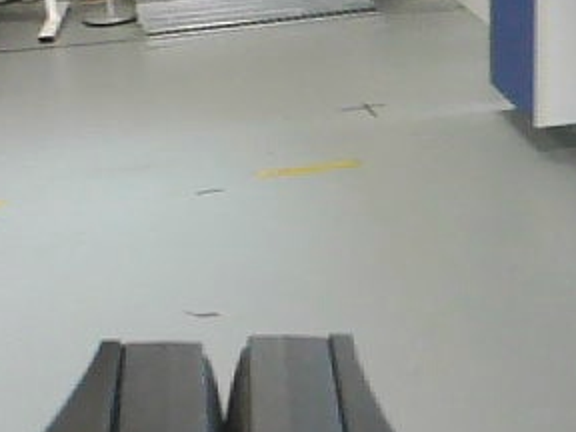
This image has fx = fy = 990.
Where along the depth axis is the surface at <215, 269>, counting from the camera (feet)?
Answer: Estimated at 7.0 ft.
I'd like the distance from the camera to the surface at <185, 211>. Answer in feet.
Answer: Depth: 7.9 ft.
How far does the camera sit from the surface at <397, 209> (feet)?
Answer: Depth: 7.7 ft.
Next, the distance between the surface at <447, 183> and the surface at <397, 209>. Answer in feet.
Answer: 0.6 ft or so.
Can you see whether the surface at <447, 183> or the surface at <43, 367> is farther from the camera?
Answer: The surface at <447, 183>, I'd say.
